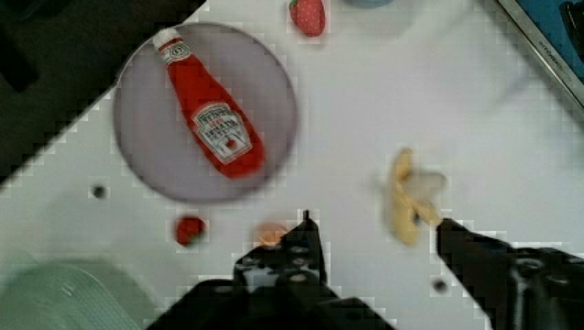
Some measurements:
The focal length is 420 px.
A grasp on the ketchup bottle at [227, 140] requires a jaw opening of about 6.4 cm.
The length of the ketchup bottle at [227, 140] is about 22.6 cm.
